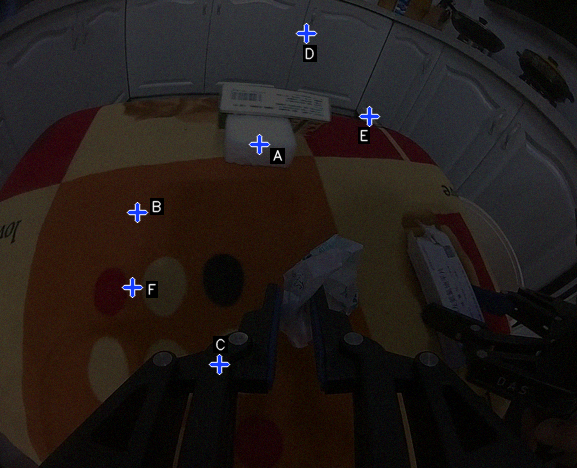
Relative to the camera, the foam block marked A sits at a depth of 18.8cm.
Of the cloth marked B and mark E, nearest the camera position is the cloth marked B.
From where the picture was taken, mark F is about 13.1cm away.
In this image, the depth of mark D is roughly 94.0cm.
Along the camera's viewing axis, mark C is 6.3cm out.
